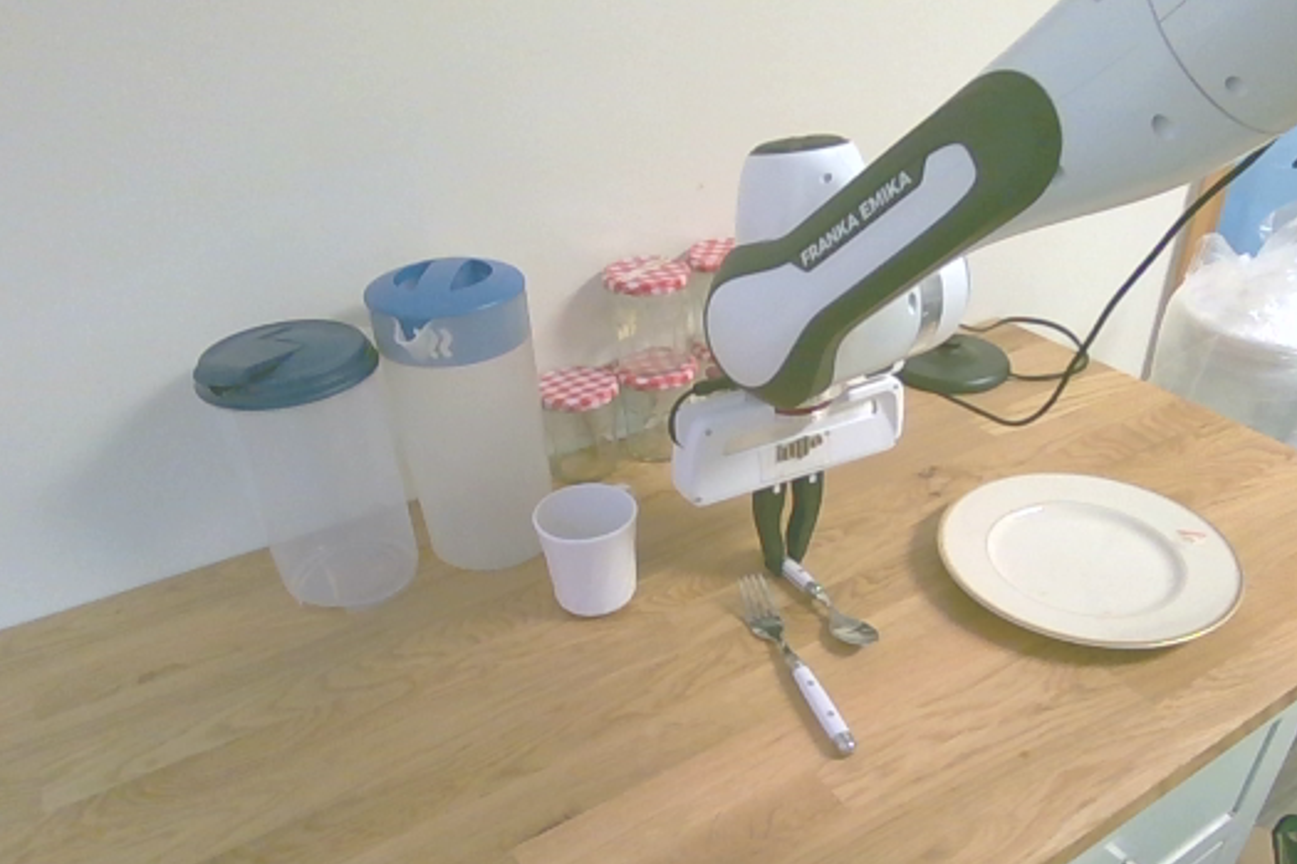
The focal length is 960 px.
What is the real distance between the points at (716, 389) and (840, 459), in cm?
13.4
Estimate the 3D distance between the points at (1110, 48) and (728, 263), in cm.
23.3
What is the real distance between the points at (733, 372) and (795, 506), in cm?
24.7
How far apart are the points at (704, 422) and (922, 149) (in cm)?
29.0
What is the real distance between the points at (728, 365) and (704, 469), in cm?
15.4
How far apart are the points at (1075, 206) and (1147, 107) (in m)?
0.052
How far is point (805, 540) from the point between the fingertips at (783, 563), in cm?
3.1
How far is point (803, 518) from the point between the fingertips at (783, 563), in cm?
5.2
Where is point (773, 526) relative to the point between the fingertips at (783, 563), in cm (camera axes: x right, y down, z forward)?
-1.0, -3.0, -4.5
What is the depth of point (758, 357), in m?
0.560
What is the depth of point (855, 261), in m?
0.498
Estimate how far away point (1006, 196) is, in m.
0.436
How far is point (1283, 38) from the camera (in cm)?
36.6
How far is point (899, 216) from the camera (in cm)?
47.2
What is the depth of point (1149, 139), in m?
0.415
